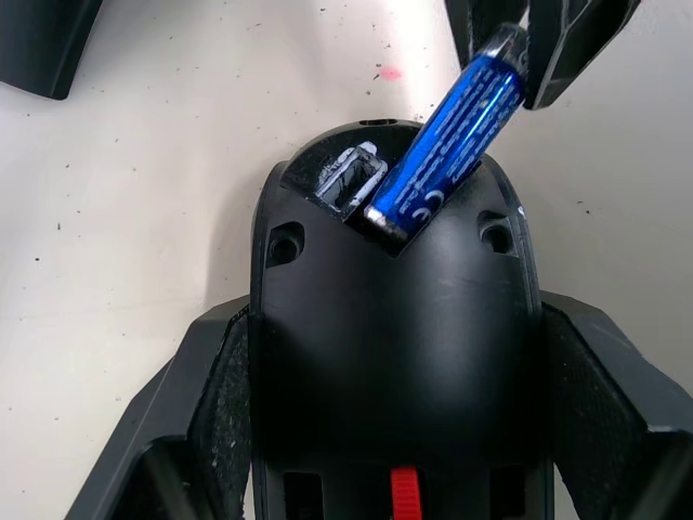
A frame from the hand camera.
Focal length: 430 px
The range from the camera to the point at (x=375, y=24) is 13 centimetres.
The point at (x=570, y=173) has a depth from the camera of 11 centimetres.
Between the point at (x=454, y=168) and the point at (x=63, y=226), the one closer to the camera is the point at (x=454, y=168).
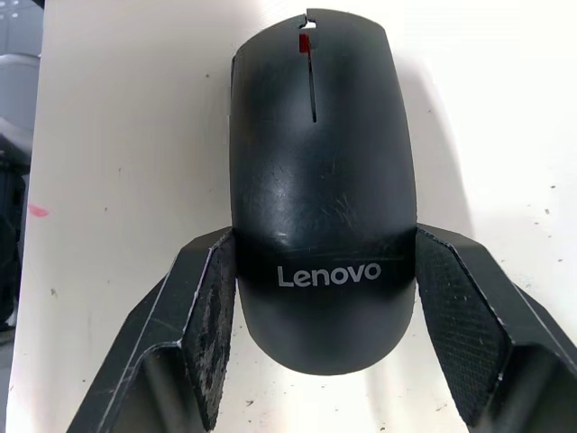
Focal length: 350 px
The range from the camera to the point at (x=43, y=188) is 14 centimetres.
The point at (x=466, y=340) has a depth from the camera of 7 centimetres.
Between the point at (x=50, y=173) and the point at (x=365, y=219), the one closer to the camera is the point at (x=365, y=219).
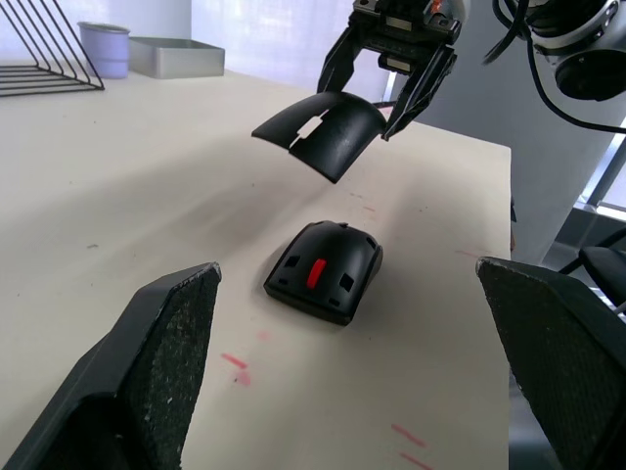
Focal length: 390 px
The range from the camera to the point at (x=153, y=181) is 34 centimetres.
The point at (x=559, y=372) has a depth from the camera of 7 centimetres.
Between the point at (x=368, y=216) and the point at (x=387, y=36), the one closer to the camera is the point at (x=387, y=36).
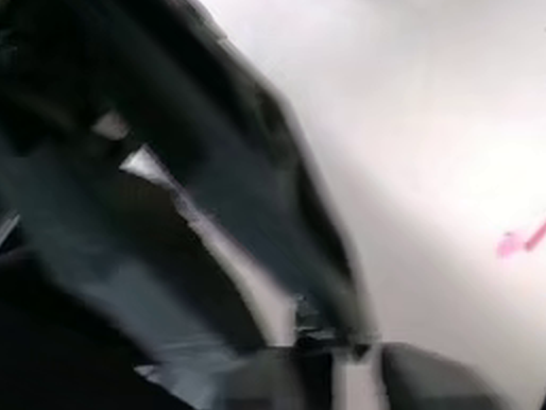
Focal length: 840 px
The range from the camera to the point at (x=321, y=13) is 38 centimetres.
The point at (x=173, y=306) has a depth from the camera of 11 centimetres.
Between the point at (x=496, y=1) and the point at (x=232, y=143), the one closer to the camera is the point at (x=232, y=143).
